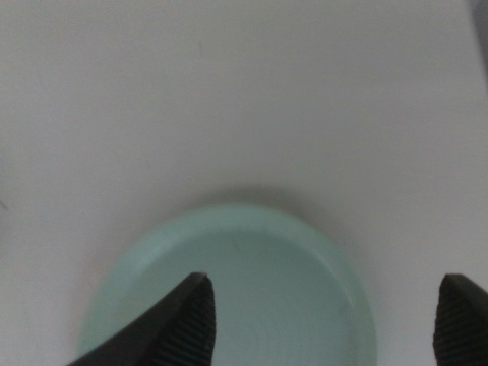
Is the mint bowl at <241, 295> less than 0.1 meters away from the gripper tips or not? No.
